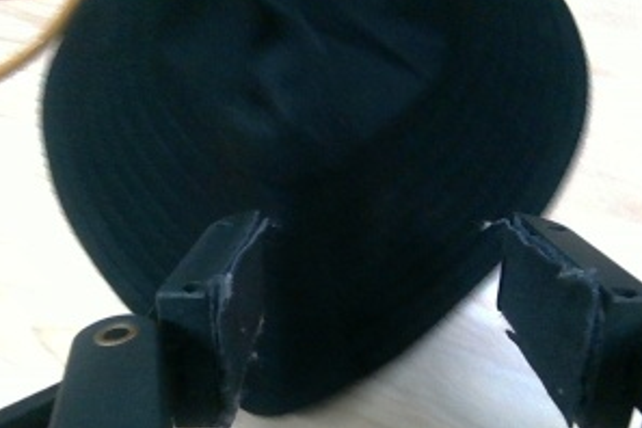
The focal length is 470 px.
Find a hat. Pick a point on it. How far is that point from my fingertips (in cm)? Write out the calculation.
Where the fingertips would meet: at (373, 254), depth: about 11.2 cm
Hat: at (351, 100), depth: about 19.5 cm
Forward = object depth - fingertip depth = 19.5 - 11.2 = 8.3 cm
Right of the fingertips: about -0.3 cm
Down from the fingertips: about -5.9 cm
Distance = sqrt(forward^2 + right^2 + down^2) = sqrt(8.3^2 + (-0.3)^2 + (-5.9)^2) = 10.2 cm
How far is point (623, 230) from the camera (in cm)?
18.7
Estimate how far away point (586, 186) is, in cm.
19.6
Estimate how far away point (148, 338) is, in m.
0.065
